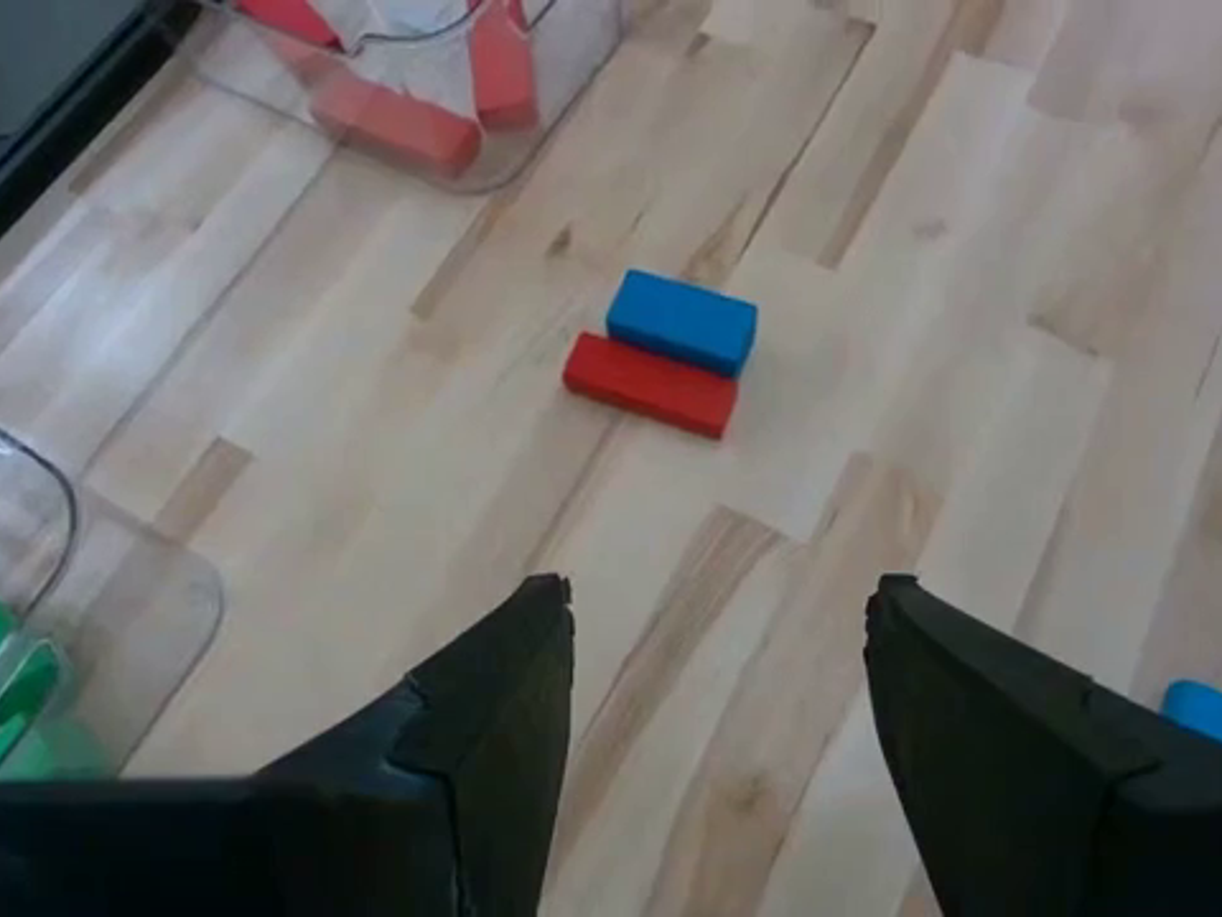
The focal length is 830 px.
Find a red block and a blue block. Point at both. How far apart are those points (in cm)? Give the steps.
Red block: at (625, 378), depth ~ 36.2 cm
Blue block: at (670, 317), depth ~ 35.6 cm
Offset in the image plane ~ 3.2 cm
Depth offset = 36.2 - 35.6 = 0.6 cm
Distance = sqrt(offset in the image plane**2 + depth offset**2) = sqrt(3.2**2 + 0.6**2) = 3.3 cm
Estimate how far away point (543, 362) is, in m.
0.385
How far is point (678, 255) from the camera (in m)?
0.401
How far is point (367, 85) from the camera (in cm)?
44.1
